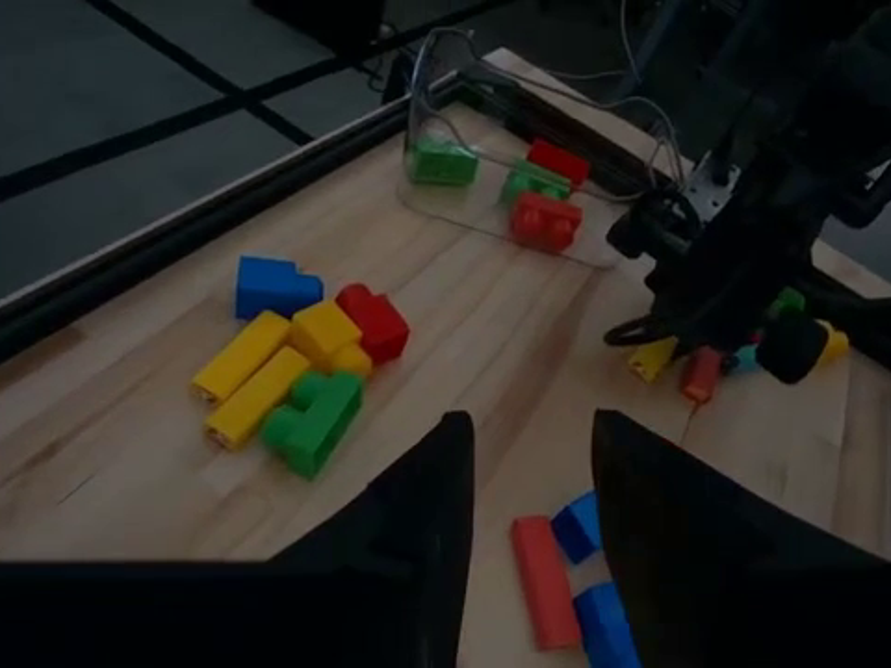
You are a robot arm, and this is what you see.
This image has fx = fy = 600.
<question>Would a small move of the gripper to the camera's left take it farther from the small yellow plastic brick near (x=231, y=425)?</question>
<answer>No.</answer>
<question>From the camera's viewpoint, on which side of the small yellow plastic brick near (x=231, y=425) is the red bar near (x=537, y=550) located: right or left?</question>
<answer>Right.</answer>
